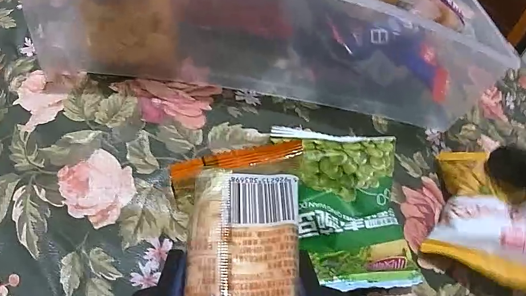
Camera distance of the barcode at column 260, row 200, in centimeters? 11.4 cm.
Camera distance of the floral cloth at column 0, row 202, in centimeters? 12.1 cm.
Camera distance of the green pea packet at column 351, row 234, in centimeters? 12.6 cm.
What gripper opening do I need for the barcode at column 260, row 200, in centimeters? 2.2 cm.
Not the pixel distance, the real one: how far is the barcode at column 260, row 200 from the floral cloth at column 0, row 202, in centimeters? 10.7 cm.
